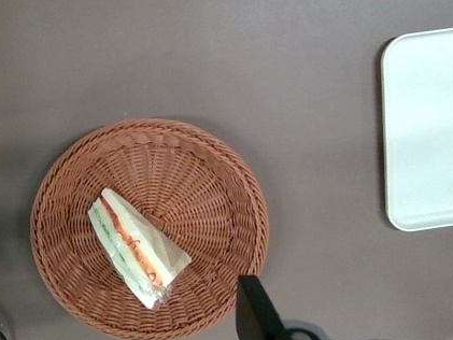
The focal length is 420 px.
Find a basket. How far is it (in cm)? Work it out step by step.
Location: (198, 190)
Opposite edges: (81, 320), (216, 137)
Apparent span = sqrt((216 - 81)^2 + (320 - 137)^2) = 227 px
True span ≈ 29.0 cm
Distance = focal length * true span / apparent span = 420 * 29.0 / 227 = 53.7 cm
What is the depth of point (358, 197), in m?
0.569
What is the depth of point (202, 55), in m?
0.526
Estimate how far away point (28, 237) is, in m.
0.566
